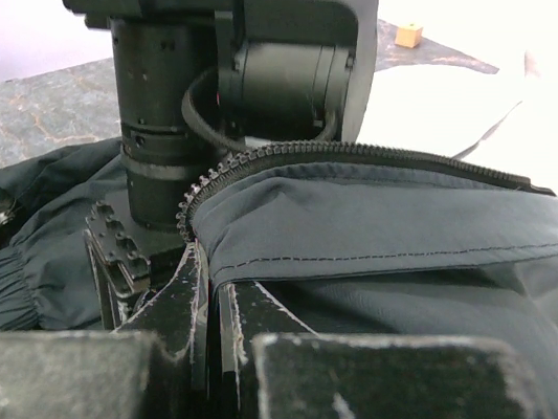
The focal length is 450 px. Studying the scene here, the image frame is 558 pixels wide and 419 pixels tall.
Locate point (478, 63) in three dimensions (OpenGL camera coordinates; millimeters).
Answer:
(285, 211, -688)

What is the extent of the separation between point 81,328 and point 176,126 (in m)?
0.19

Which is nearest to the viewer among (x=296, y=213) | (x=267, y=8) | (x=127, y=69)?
(x=296, y=213)

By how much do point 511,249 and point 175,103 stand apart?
0.461 ft

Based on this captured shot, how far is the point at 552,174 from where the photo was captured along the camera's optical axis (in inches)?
18.31

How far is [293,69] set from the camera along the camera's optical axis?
17.0cm

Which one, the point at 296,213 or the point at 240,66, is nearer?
the point at 296,213

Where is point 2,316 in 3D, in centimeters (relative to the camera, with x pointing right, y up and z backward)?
(-18.8, -7.3, -28.7)

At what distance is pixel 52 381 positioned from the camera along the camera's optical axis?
0.03 m

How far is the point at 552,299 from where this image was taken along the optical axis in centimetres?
30.8

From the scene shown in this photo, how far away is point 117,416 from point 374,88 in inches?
21.00

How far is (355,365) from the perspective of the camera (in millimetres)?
34

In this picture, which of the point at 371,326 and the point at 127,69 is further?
the point at 127,69

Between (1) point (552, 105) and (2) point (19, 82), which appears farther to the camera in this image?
(2) point (19, 82)

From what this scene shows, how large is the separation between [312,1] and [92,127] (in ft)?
1.45

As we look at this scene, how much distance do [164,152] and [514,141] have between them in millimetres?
413

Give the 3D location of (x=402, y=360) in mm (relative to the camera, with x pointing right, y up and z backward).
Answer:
(9, -11, -35)

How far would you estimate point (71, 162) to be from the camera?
0.38 meters

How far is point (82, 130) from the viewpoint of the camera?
52.4cm

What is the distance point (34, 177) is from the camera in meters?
0.35

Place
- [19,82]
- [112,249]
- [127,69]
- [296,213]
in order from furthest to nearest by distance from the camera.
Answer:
[19,82]
[112,249]
[127,69]
[296,213]

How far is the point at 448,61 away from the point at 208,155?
58.8 cm

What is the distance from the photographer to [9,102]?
1.881 ft
